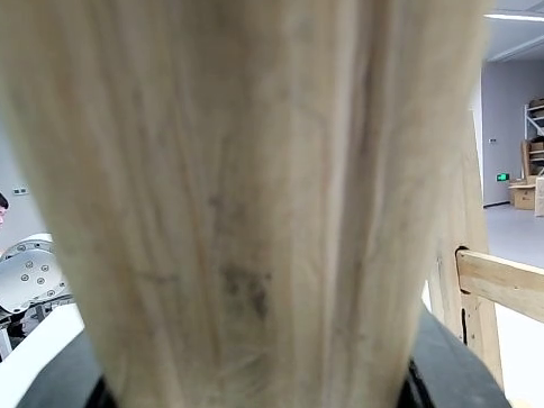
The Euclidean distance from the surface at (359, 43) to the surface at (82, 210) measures 4.2 cm.
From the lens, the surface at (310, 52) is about 4.3 cm away.
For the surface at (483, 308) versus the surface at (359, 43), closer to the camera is the surface at (359, 43).
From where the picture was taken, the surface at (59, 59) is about 4.2 cm away.
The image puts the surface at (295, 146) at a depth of 4.6 cm.
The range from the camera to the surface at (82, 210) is 4.7 cm.
